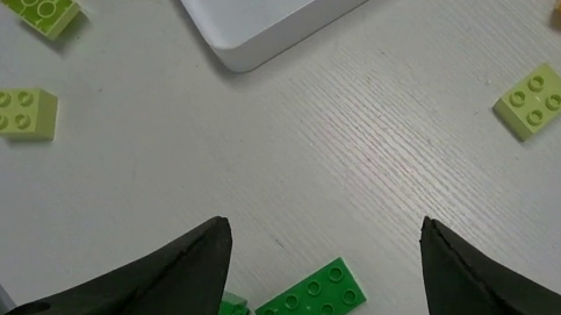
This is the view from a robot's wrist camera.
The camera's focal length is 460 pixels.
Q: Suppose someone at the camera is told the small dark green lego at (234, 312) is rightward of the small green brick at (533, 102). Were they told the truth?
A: no
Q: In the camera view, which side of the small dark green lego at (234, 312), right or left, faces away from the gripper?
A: left
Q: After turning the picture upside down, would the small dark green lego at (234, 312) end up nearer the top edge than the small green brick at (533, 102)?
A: yes
